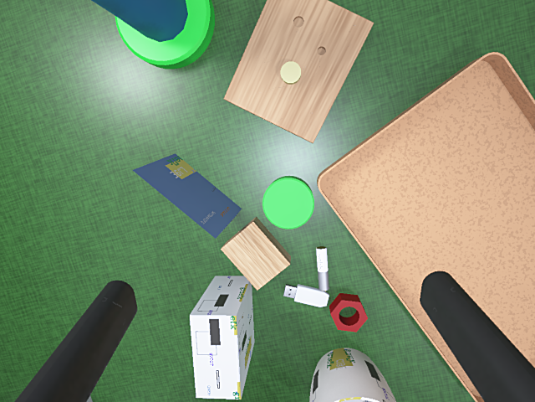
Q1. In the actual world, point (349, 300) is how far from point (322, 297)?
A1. ~0.027 m

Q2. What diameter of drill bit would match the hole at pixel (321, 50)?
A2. ~0.007 m

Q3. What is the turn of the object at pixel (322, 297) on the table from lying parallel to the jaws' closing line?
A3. ~14 deg

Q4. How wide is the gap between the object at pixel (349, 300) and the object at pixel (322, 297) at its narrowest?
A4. ~0.004 m

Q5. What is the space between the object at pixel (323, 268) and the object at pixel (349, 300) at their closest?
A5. ~0.013 m

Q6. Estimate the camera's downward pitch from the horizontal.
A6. ~79 deg

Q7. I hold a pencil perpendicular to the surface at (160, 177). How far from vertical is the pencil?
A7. ~78 deg

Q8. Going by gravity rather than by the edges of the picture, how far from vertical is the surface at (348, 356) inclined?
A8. ~9 deg

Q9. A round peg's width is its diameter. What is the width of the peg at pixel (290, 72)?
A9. ~0.018 m

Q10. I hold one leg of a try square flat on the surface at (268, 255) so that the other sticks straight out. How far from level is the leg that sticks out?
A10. ~90 deg

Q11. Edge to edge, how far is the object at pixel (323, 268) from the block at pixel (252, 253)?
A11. ~0.026 m

